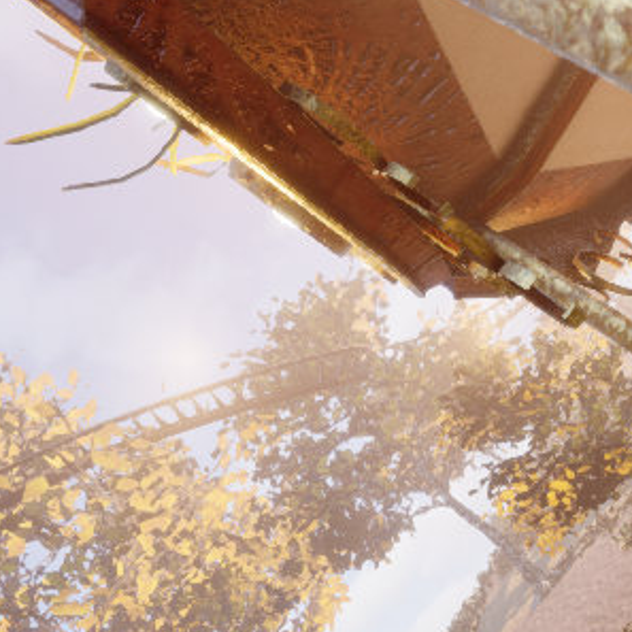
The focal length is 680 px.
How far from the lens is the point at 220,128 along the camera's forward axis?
149 centimetres

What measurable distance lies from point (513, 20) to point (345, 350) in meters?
29.3

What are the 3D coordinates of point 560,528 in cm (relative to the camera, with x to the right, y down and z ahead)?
(584, 506, 1504)

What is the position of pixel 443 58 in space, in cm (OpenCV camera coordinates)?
(38, -70, 208)

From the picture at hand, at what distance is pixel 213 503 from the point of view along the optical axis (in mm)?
40108

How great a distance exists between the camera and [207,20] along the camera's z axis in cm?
166

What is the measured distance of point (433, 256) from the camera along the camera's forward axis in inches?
87.6

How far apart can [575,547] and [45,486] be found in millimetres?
23693

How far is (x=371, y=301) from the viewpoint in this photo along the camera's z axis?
131 feet

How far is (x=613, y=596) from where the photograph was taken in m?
18.6

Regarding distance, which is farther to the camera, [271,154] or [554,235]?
[554,235]

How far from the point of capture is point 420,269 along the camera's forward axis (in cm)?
227

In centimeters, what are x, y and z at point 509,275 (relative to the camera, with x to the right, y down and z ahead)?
(47, -9, 166)

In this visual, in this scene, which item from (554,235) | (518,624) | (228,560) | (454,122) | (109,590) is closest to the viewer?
(454,122)

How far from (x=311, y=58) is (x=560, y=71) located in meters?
1.14

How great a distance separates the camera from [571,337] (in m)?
15.9

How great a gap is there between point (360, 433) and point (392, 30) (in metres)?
29.8

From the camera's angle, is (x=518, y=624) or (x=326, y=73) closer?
(x=326, y=73)

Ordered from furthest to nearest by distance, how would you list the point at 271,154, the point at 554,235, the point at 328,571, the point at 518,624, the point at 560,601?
the point at 328,571
the point at 518,624
the point at 560,601
the point at 554,235
the point at 271,154

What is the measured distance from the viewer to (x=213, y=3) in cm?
163

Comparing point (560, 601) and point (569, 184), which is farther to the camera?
point (560, 601)

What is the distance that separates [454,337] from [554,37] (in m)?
34.8

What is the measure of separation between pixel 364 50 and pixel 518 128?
0.92 metres
